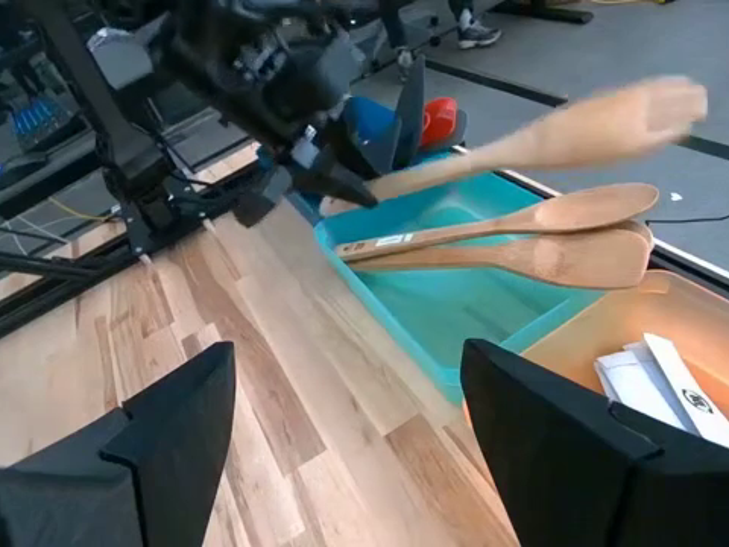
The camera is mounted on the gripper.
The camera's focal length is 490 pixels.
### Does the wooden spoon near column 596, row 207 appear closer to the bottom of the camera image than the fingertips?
No.

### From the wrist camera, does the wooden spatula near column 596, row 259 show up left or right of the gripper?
Right, no doubt.

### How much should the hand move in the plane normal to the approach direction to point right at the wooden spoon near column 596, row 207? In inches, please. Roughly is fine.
The gripper should go 8 inches to the right and 1 inch down.

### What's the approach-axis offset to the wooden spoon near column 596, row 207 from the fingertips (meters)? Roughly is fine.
Still 0.28 meters.

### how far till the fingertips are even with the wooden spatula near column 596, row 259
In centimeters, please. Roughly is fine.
25 centimeters forward.

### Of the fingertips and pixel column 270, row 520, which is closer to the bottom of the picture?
Pixel column 270, row 520 is nearer the bottom of the picture than the fingertips.

